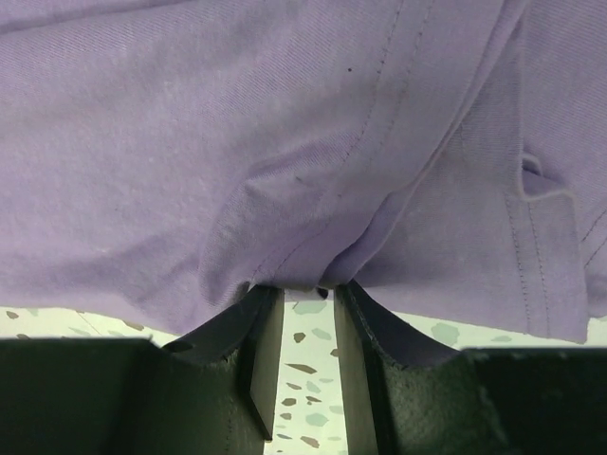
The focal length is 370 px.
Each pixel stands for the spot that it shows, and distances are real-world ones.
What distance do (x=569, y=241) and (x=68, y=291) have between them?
0.214 m

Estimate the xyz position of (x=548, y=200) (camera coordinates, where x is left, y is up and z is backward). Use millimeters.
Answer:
(-79, 11, -122)

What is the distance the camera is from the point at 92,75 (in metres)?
0.113

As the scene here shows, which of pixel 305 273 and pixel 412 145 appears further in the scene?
pixel 305 273

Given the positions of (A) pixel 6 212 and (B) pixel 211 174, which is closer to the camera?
(B) pixel 211 174

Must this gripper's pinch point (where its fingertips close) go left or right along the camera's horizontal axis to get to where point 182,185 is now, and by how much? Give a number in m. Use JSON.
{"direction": "left", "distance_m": 0.046}

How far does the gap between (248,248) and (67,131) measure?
76mm

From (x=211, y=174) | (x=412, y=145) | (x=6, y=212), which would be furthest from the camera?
(x=6, y=212)

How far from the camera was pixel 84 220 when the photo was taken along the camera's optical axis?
0.155m

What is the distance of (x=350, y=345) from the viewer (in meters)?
0.092

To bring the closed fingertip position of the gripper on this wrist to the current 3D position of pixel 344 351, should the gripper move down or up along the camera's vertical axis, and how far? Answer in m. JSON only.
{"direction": "down", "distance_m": 0.018}

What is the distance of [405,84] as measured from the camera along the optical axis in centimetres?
9.8

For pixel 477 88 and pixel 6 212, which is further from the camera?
pixel 6 212

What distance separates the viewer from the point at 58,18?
10.9 cm

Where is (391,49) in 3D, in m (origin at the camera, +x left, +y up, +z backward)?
(-0.020, 0.047, -0.094)

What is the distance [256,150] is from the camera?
0.123 m

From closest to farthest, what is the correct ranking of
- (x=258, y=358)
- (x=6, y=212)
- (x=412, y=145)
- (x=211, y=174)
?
(x=258, y=358) → (x=412, y=145) → (x=211, y=174) → (x=6, y=212)

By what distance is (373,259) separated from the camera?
0.148 meters

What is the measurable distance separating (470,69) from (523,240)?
2.70 inches

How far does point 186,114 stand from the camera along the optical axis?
0.119m

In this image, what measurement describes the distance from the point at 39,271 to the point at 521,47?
21.1cm

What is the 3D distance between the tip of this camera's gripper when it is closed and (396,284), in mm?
37

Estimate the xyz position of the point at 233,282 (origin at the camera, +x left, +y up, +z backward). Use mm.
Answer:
(31, -20, -151)

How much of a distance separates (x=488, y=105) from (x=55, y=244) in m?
0.180

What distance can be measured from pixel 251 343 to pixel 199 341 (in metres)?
0.011

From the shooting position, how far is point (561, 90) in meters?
0.103

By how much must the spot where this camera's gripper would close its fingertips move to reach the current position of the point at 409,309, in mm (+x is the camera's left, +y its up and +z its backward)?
(-44, -15, -14)
